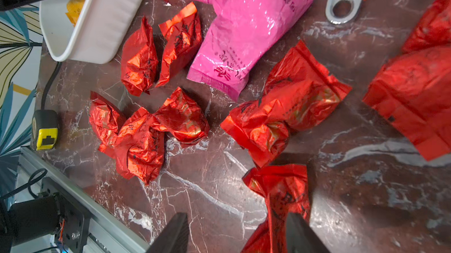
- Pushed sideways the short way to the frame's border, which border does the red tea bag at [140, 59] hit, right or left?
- left
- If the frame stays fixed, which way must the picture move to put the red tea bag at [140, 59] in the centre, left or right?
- right
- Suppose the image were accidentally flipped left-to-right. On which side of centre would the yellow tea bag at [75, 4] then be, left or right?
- right
